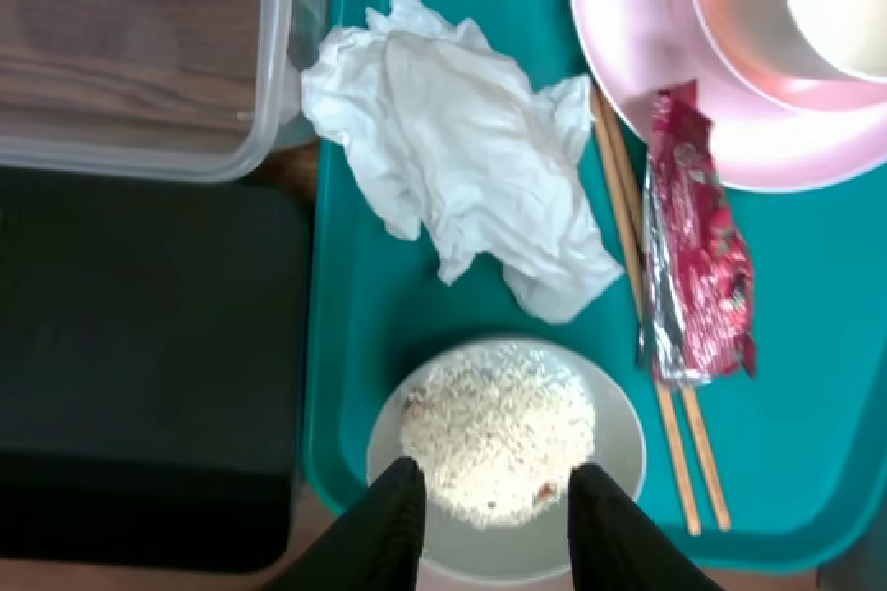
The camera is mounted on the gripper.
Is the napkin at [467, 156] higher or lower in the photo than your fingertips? higher
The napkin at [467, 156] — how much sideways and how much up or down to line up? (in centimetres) left 1.1cm / up 3.5cm
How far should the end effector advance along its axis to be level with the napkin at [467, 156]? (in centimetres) 11.3cm
